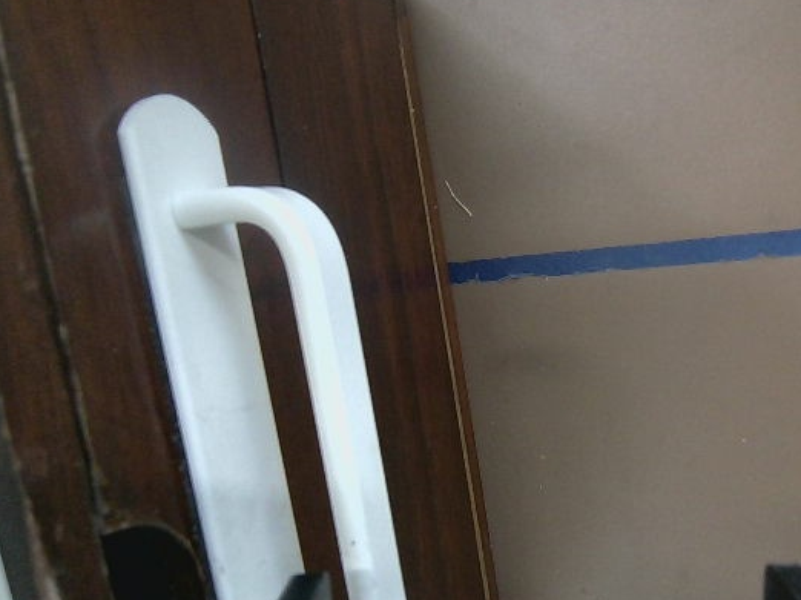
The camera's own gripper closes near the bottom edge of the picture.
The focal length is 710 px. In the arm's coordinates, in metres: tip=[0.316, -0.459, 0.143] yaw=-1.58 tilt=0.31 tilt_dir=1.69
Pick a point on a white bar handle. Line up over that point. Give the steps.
White bar handle: pixel (187, 209)
Going straight down, the gripper lands at: (623, 418)
Offset right in the picture ≈ -0.070 m
Offset up in the picture ≈ 0.085 m
Picture right, in the arm's axes = (cos(yaw), sin(yaw)) = (cos(-1.58), sin(-1.58)) = (-0.009, -1.000)
Picture up, in the arm's axes = (-sin(yaw), cos(yaw)) = (1.000, -0.009)
Move = offset right × picture right + offset up × picture up = -0.070 × (-0.009, -1.000) + 0.085 × (1.000, -0.009) = (0.086, 0.069) m
Target = tip + move = (0.316, -0.459) + (0.086, 0.069) = (0.402, -0.390) m
Length of the move = √(0.086² + 0.069²) = 0.110 m
Lined up to begin with (within 0.02 m)? 0.110 ≥ 0.02, so no
